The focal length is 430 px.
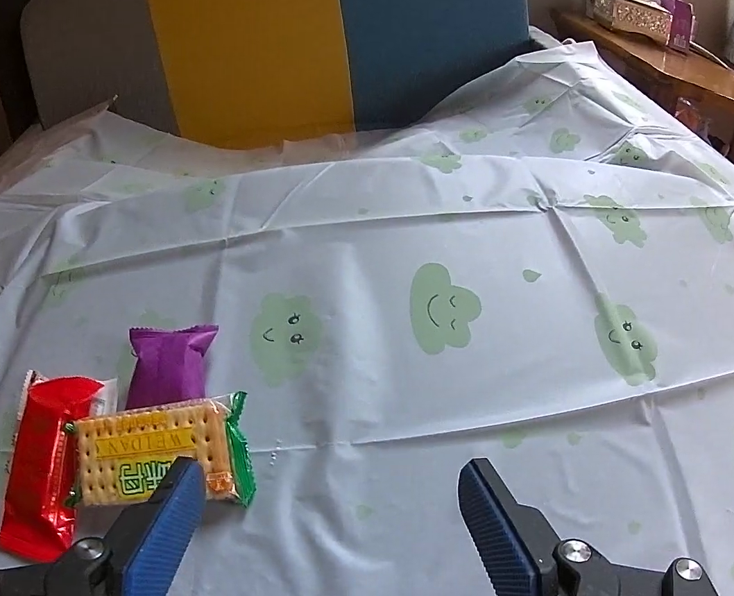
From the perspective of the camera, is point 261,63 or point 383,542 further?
point 261,63

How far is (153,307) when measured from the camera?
0.902ft

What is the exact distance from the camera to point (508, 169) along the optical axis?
1.163 ft

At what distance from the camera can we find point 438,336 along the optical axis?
24.7 cm

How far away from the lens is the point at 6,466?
19.1cm

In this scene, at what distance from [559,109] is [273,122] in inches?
21.53

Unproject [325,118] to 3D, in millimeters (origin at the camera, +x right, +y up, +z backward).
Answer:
(-78, 366, -815)

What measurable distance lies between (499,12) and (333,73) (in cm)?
35.5

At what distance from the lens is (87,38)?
25.70 inches

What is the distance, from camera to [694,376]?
214mm

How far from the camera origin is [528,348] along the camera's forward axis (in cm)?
23.7

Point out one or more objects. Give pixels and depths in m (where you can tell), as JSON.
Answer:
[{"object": "tablecloth", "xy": [473, 350], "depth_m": 0.238}, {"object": "red snack pack", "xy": [46, 467], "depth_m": 0.174}, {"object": "purple pack", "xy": [168, 368], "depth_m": 0.210}, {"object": "cracker pack", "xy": [160, 453], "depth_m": 0.181}, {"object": "tissue box", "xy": [638, 6]}]

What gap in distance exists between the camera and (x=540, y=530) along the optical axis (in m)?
0.08

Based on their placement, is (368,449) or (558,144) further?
(558,144)

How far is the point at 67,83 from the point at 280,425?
97.8 centimetres

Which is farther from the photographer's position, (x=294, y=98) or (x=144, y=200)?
(x=294, y=98)

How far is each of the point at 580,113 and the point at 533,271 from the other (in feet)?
1.36

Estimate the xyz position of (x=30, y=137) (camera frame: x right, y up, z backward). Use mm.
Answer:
(-737, 394, -694)
